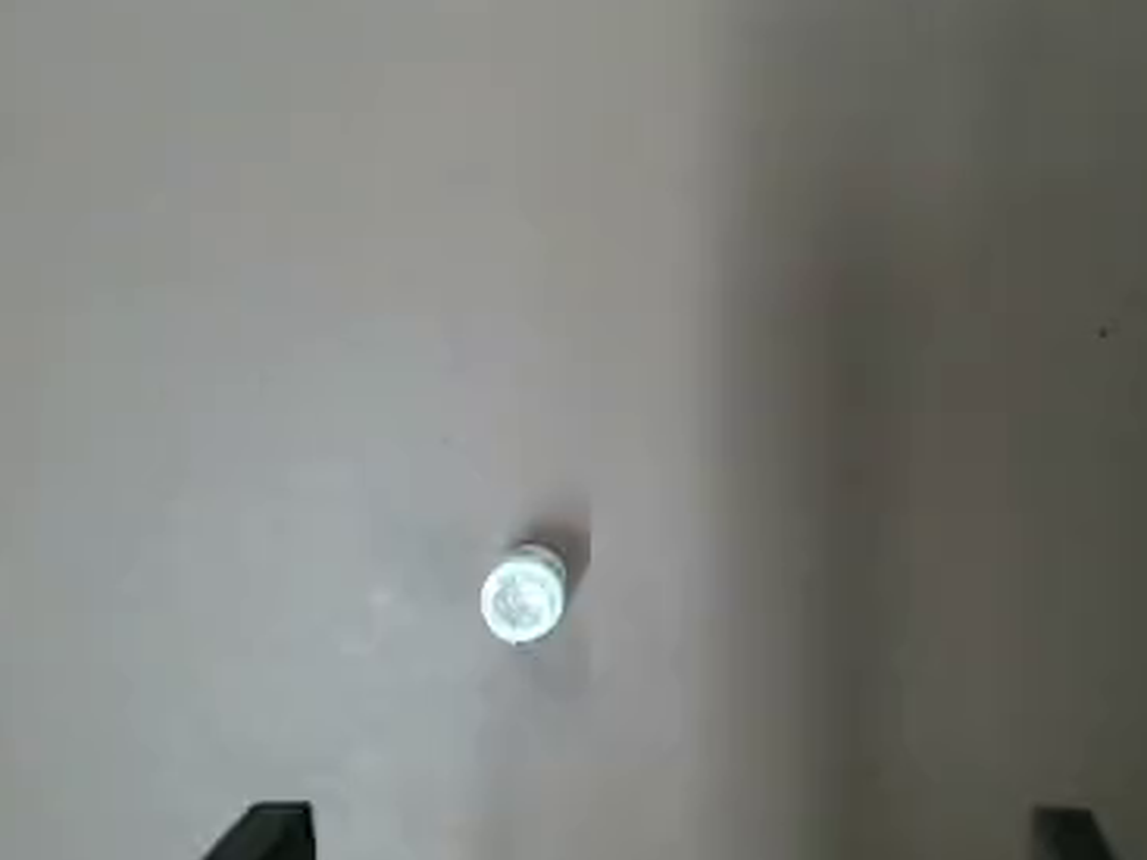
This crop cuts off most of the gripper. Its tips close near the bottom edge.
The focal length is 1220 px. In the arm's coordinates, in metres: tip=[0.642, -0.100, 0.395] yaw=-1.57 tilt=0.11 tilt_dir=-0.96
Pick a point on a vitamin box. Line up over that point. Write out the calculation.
Vitamin box: pixel (523, 602)
Going straight down, the gripper lands at: (662, 487)
Error right in the picture ~ -0.058 m
Error up in the picture ~ -0.041 m
Picture right, in the arm's axes = (cos(yaw), sin(yaw)) = (cos(-1.57), sin(-1.57)) = (0.001, -1.000)
Picture up, in the arm's axes = (-sin(yaw), cos(yaw)) = (1.000, 0.001)
Move = error right * picture right + error up * picture up = -0.058 * (0.001, -1.000) + (-0.041) * (1.000, 0.001) = (-0.041, 0.058) m
Goal = tip + move = (0.642, -0.100) + (-0.041, 0.058) = (0.601, -0.042) m
Length of the move = sqrt((-0.041)**2 + 0.058**2) = 0.071 m
Lined up to begin with (within 0.02 m)? 0.071 >= 0.02, so no
